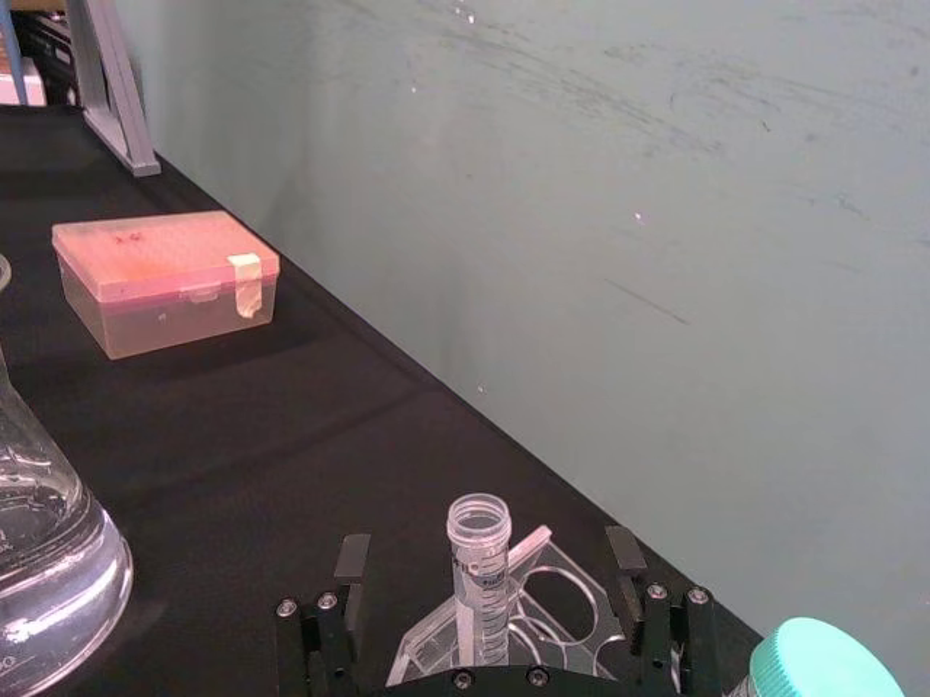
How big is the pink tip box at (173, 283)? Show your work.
Physical size ≈ 13.6 cm
Endpoints: (64, 293), (278, 275)
Size in the image = sqrt((278 - 64)^2 + (293 - 275)^2) = 215 px
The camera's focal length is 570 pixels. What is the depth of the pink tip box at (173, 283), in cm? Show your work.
Depth = focal length * physical size / size in the image = 570 * 13.6 / 215 = 36.1 cm
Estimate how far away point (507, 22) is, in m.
0.687
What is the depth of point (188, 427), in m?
0.325
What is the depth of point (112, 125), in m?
0.607
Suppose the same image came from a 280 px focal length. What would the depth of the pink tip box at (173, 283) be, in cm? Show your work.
Depth = focal length * physical size / size in the image = 280 * 13.6 / 215 = 17.7 cm
